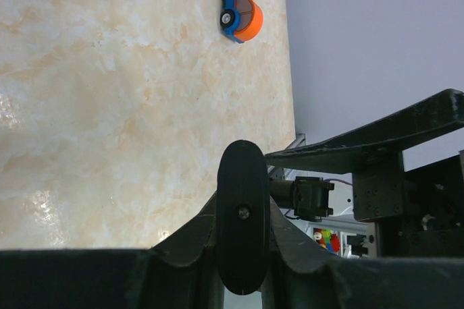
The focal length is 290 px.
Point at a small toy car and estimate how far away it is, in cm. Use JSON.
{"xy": [242, 15], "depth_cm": 45.9}
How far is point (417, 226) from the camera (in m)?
0.186
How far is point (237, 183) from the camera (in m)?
0.091
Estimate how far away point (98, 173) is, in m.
0.291
